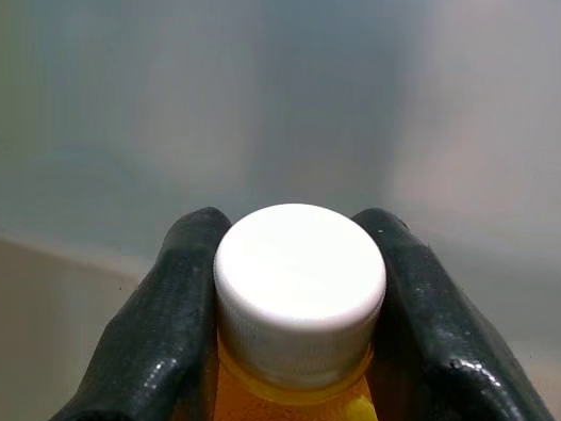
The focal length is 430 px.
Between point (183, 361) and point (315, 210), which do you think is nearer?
point (183, 361)

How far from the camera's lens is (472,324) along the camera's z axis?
6.1 centimetres

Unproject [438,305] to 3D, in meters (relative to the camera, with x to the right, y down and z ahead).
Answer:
(0.022, 0.013, 0.062)

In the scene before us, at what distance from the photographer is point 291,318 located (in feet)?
0.200

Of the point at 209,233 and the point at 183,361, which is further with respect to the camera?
the point at 209,233

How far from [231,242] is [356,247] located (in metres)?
0.021

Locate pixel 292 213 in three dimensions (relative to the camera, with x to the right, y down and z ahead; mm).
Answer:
(2, 1, 79)

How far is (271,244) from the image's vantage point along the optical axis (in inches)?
2.81

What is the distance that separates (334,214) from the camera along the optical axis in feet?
0.259

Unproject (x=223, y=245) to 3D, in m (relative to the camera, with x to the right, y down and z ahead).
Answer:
(-0.010, 0.006, 0.071)

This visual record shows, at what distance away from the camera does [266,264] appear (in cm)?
6.7

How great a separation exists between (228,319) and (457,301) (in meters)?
0.034

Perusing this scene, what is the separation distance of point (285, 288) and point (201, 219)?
0.090 ft

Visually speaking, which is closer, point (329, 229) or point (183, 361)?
point (183, 361)

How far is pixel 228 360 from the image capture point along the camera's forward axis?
0.233 feet

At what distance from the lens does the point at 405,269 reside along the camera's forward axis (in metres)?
0.069

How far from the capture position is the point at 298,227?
0.075 meters

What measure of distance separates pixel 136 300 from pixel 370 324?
0.117 feet

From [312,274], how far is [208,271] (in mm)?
17

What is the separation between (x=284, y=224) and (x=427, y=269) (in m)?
0.024

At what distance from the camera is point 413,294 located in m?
0.064
